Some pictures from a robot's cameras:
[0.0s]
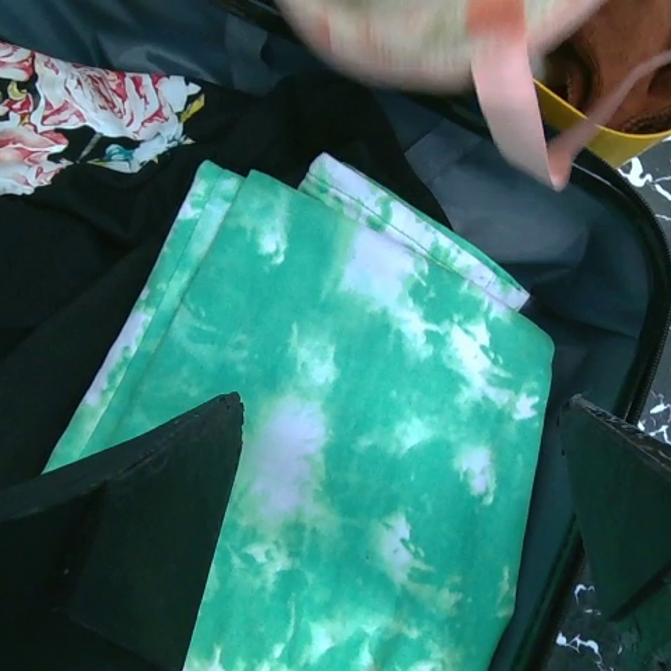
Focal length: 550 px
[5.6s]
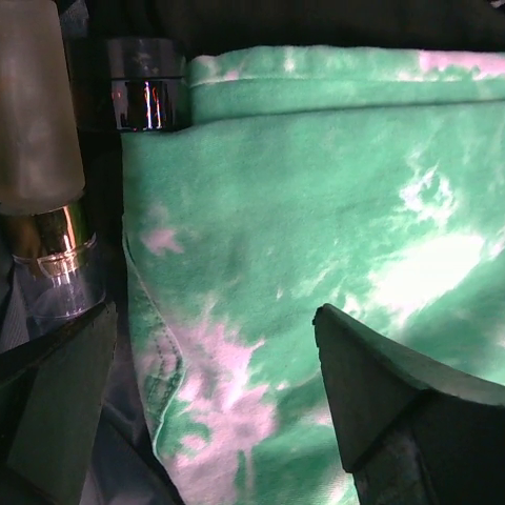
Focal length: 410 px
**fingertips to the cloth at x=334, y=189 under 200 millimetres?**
yes

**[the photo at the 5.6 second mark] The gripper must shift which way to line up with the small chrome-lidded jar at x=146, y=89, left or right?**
left

